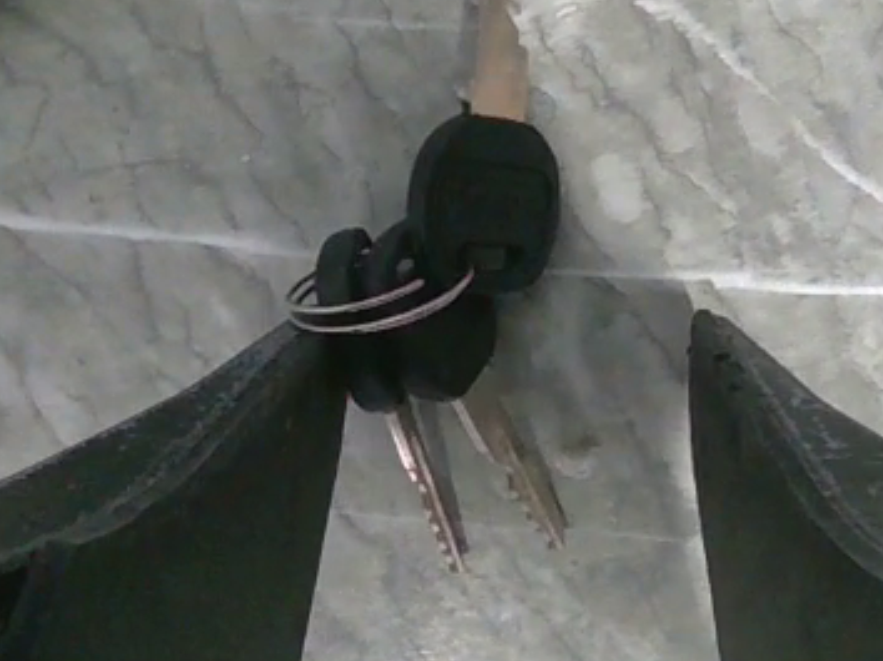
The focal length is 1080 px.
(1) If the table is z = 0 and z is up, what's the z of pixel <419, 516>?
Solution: About 0 mm
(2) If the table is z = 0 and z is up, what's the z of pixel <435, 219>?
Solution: About 16 mm
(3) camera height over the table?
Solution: About 152 mm
